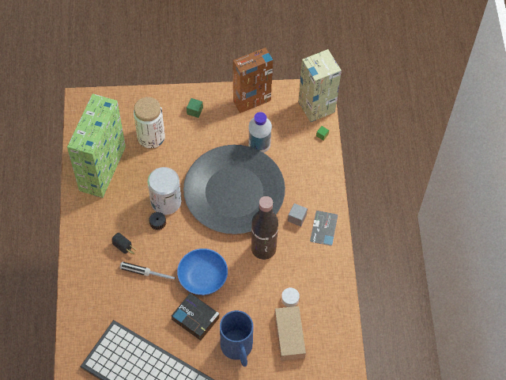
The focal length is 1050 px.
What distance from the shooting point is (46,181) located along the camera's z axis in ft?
11.570

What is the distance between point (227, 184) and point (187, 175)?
0.099m

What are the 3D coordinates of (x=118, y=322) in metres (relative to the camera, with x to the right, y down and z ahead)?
(-0.306, 0.300, 2.385)

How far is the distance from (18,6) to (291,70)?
1039 millimetres

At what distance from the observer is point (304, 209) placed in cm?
250.5

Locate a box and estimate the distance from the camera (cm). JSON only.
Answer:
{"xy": [96, 145], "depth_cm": 238.1}

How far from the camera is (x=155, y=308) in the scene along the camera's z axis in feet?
7.928

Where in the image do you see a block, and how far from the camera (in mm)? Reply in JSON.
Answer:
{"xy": [297, 214], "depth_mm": 2497}

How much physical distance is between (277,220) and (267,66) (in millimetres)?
412

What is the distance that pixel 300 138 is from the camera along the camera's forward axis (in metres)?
2.640

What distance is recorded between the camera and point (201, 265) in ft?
8.088

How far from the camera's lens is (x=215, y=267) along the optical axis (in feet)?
8.075

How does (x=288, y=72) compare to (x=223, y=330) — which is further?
(x=288, y=72)

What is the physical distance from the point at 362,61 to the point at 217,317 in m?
1.647

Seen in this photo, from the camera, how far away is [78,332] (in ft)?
7.829

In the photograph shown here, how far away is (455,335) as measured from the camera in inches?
117.83

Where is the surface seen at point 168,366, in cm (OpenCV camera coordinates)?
(-18.7, 39.1, 233.6)

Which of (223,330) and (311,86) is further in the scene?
(311,86)
